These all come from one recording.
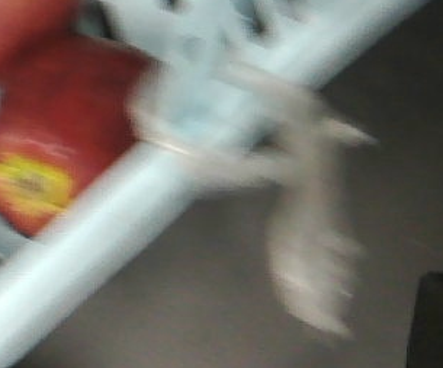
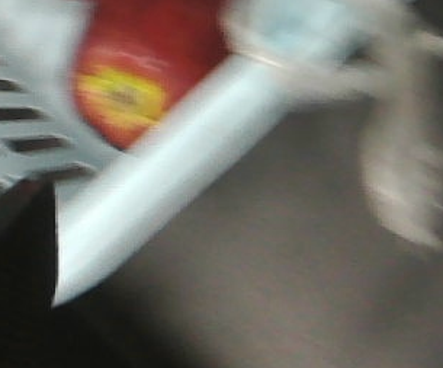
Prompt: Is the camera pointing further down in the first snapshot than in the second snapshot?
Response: no

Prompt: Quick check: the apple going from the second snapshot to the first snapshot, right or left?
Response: left

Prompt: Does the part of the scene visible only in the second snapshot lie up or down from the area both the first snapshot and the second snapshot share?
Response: down

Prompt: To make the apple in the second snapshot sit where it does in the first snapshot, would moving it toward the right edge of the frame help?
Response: no

